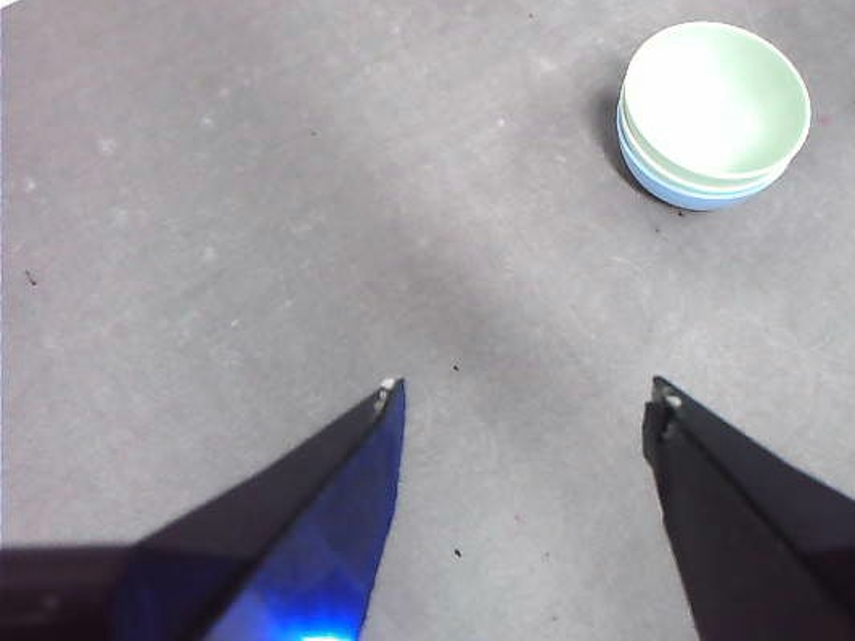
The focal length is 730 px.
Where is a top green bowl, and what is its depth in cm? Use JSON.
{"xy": [715, 102], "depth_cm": 61.7}
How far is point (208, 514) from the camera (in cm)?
8.5
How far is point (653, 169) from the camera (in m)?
0.56
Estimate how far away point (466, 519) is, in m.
0.48
